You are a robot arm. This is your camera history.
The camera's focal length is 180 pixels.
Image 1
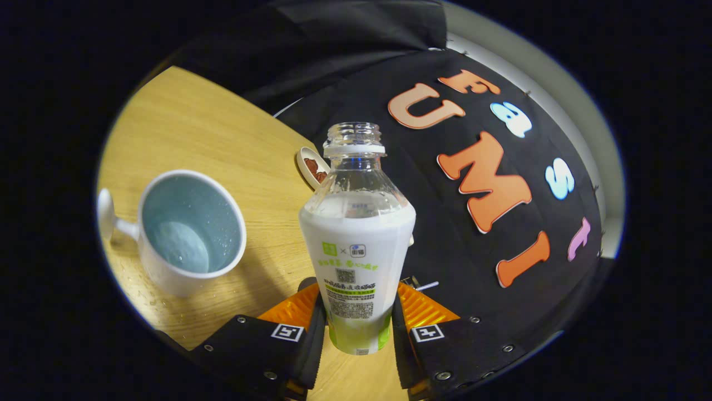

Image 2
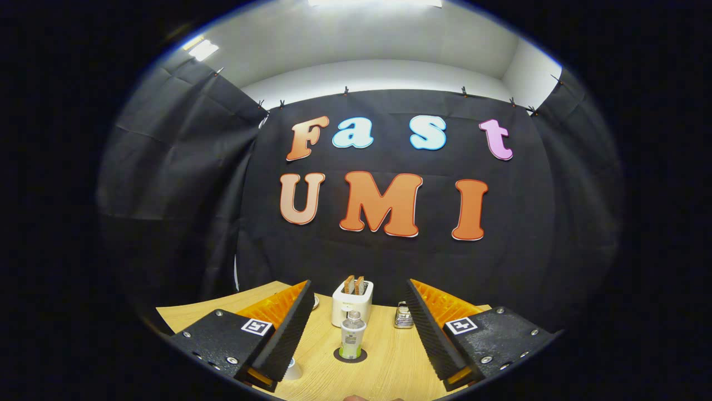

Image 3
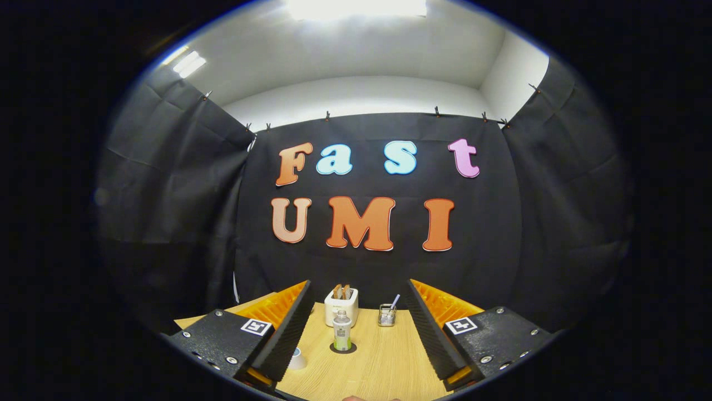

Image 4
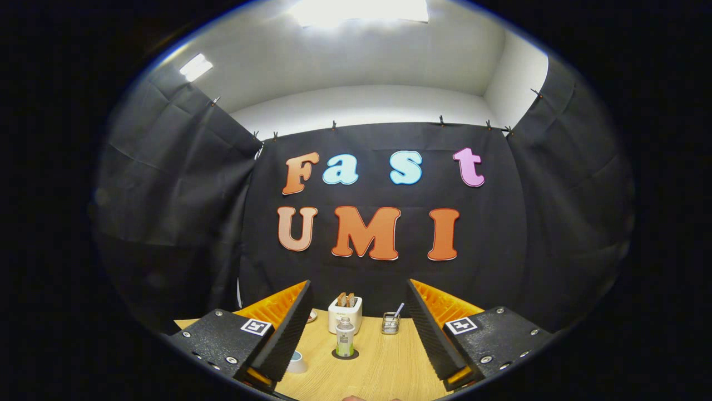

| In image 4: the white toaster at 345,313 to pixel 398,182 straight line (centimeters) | 79 |
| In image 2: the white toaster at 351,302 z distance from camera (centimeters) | 49 |
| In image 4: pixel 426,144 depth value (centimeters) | 105 |
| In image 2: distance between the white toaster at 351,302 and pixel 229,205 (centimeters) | 99 |
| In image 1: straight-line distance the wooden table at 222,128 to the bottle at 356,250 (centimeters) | 39 |
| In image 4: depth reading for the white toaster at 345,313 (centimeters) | 59 |
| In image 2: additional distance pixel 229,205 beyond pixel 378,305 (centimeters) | 29 |
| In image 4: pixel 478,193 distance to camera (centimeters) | 88 |
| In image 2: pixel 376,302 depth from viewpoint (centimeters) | 73 |
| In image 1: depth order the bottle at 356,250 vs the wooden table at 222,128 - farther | wooden table |
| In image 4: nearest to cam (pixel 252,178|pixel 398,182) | pixel 398,182 |
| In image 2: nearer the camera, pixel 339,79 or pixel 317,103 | pixel 317,103 |
